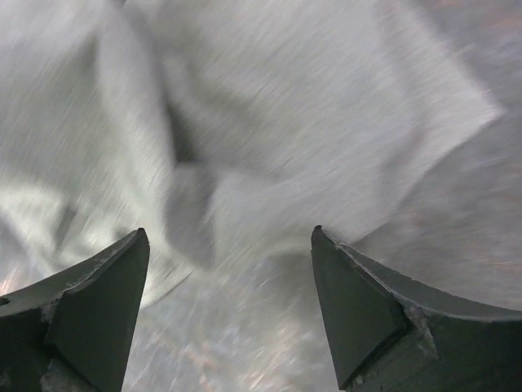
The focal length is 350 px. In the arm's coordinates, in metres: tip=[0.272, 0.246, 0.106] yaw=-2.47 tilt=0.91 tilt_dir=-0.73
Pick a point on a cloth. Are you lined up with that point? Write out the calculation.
Cloth: at (223, 122)
Going straight down, the gripper lands at: (261, 221)
Error right in the image ~ -0.026 m
Error up in the image ~ 0.070 m
Image right, in the arm's axes = (cos(yaw), sin(yaw)) = (cos(-2.47), sin(-2.47)) = (-0.783, -0.622)
Image up, in the arm's axes = (-sin(yaw), cos(yaw)) = (0.622, -0.783)
Move = error right * image right + error up * image up = -0.026 * (-0.783, -0.622) + 0.070 * (0.622, -0.783) = (0.064, -0.039) m
Goal = tip + move = (0.272, 0.246) + (0.064, -0.039) = (0.336, 0.207) m
Length of the move = sqrt(0.064**2 + (-0.039)**2) = 0.075 m
Lined up (within 0.02 m)? 0.075 >= 0.02, so no
